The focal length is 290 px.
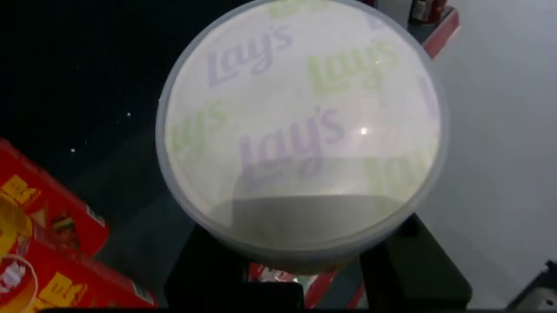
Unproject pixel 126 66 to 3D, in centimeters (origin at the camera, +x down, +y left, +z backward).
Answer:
(-15.4, 24.1, -44.3)

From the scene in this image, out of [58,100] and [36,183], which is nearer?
[36,183]

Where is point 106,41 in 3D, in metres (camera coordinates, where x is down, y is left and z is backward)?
(-0.180, 0.252, -0.410)

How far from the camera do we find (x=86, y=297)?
189 millimetres

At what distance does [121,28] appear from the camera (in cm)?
41.7

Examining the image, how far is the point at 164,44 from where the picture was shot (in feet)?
1.556

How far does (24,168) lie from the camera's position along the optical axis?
256 millimetres

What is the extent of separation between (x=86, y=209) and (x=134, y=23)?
288mm

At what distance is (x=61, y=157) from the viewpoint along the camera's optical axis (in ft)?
1.376

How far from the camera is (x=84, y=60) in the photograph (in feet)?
1.310

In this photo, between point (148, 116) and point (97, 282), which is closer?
point (97, 282)

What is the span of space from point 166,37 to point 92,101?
157 millimetres

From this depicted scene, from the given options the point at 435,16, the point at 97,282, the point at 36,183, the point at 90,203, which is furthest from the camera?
the point at 435,16

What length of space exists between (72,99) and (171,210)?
0.228 meters

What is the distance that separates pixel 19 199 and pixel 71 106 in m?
0.207

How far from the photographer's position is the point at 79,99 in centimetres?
41.2

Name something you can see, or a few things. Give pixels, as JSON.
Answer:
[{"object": "translucent white lid", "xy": [299, 130]}]

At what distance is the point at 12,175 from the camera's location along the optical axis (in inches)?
9.68
